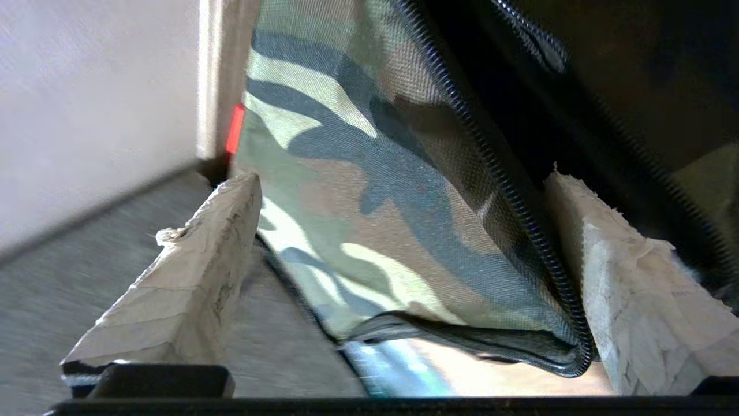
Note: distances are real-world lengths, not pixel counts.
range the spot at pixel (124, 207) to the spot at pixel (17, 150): 24 cm
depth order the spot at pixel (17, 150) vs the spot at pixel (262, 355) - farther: the spot at pixel (262, 355)
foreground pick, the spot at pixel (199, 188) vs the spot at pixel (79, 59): the spot at pixel (79, 59)
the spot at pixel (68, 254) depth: 60 cm
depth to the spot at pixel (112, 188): 65 cm
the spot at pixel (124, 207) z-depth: 66 cm
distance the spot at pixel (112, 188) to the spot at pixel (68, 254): 13 cm
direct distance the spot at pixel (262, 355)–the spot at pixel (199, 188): 34 cm
